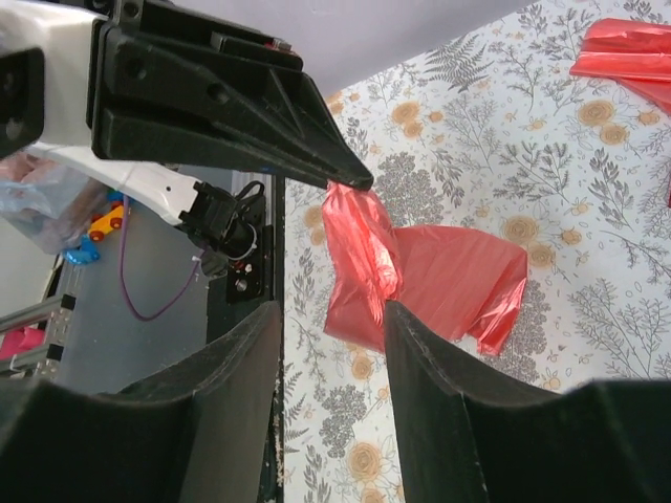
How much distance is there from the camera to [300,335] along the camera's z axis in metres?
0.576

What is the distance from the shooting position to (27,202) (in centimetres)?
80.9

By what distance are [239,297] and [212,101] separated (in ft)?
1.644

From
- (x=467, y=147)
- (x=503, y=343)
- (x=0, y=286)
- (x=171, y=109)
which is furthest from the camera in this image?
(x=0, y=286)

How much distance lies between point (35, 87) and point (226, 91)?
7.9 cm

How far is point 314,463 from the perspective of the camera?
49.2 centimetres

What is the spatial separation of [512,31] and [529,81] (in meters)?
0.112

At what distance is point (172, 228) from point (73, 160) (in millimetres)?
335

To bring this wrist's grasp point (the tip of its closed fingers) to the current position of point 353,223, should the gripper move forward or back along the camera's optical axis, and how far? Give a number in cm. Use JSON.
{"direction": "forward", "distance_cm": 3.7}

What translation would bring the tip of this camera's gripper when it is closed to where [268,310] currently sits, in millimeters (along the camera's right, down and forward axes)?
(-20, -2, -17)

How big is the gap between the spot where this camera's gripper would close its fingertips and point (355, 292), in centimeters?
2.1

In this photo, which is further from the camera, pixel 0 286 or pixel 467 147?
pixel 0 286

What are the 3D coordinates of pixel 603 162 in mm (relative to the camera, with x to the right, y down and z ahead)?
(316, -110, 481)

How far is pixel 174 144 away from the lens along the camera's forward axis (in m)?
0.188

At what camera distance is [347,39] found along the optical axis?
0.721 meters

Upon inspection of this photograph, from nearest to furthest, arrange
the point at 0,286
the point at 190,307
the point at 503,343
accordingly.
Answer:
the point at 503,343 → the point at 190,307 → the point at 0,286

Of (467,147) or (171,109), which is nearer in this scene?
(171,109)

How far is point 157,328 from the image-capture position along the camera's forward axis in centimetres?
71.7

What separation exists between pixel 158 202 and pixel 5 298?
2.310 ft

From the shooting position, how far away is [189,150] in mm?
191

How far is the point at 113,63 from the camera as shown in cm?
16.1

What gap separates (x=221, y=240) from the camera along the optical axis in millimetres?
613

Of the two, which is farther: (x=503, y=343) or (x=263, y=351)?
(x=503, y=343)

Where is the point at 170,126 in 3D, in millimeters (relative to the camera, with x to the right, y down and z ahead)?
(-74, -58, 183)

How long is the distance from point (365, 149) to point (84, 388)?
658 mm

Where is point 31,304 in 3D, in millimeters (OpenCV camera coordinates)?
(-740, 118, 991)

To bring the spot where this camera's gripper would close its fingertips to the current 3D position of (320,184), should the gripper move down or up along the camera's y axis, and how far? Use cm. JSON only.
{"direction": "up", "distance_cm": 5.3}
